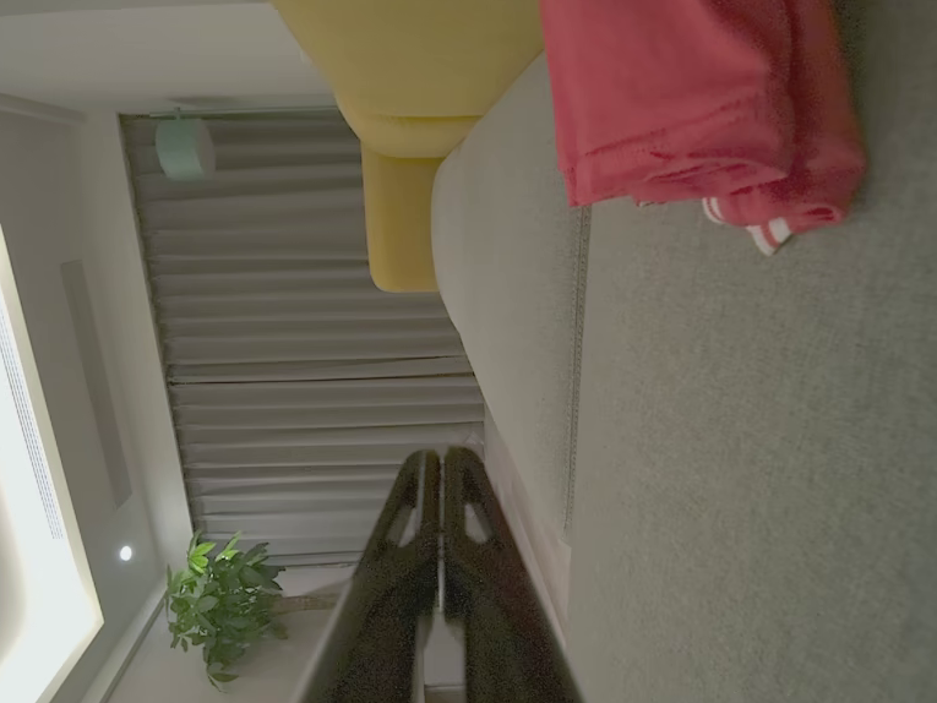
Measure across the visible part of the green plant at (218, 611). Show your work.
Physical span ~ 58.0 cm
Edges: (168, 615), (273, 607)
Span in pixels = sqrt((273 - 168)**2 + (615 - 607)**2) = 105 px
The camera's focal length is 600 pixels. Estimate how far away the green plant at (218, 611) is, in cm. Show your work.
Distance = focal length * physical span / span in pixels = 600 * 58.0 / 105 = 331.4 cm
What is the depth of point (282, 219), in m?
3.552
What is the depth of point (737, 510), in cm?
20.1
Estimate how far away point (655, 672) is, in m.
0.272
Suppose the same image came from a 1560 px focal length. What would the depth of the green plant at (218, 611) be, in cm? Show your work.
Distance = focal length * physical span / span in pixels = 1560 * 58.0 / 105 = 861.7 cm
